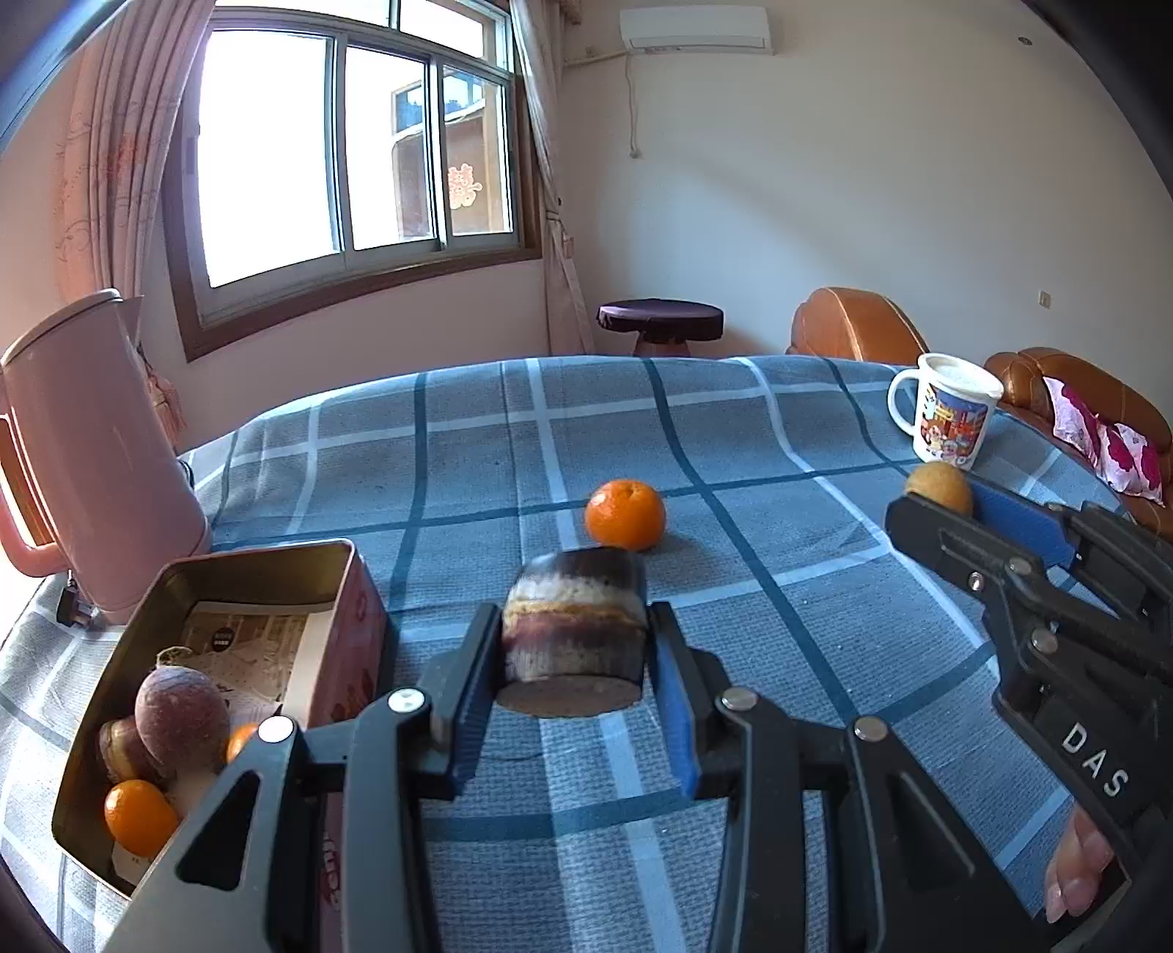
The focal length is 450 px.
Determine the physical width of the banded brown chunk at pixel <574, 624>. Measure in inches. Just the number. 1.4
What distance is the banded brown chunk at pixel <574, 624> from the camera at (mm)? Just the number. 97
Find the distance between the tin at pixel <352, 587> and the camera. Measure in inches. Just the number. 7.4
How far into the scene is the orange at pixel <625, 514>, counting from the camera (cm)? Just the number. 25.3
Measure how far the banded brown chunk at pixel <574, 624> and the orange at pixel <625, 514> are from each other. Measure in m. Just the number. 0.160
